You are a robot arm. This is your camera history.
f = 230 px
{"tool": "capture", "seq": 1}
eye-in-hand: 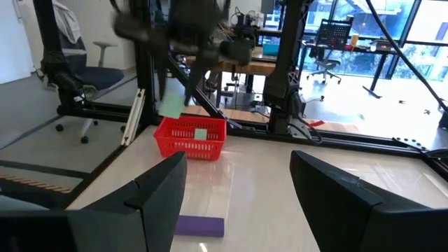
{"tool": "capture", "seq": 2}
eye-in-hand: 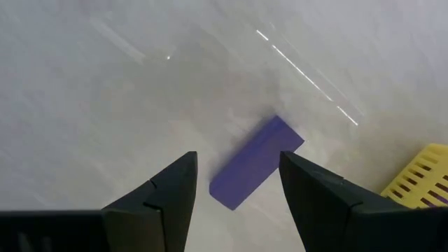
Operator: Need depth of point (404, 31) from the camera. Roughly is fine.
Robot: ~16 centimetres
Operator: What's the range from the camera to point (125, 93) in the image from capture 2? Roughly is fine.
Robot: ~16 centimetres
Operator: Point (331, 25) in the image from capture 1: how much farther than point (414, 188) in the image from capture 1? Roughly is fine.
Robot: ~293 centimetres
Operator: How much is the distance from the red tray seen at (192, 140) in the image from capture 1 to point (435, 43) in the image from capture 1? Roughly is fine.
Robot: ~468 centimetres
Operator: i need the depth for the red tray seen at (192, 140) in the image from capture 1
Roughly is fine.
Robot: ~47 centimetres
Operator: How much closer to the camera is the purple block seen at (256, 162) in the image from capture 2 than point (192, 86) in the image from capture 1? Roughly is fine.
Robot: 17 centimetres
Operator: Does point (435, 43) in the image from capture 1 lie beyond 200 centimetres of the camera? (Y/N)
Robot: Y
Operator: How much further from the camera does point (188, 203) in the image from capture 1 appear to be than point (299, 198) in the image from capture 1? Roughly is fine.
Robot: ~29 centimetres
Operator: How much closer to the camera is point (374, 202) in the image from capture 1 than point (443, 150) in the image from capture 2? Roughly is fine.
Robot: 11 centimetres
